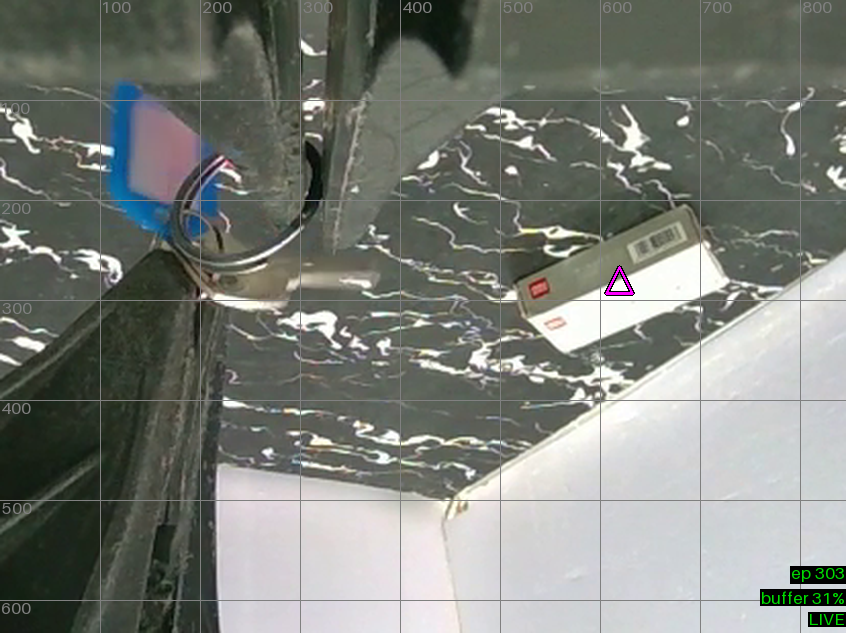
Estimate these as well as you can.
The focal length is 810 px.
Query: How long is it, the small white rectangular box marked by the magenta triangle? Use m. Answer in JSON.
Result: {"answer_m": 0.112}
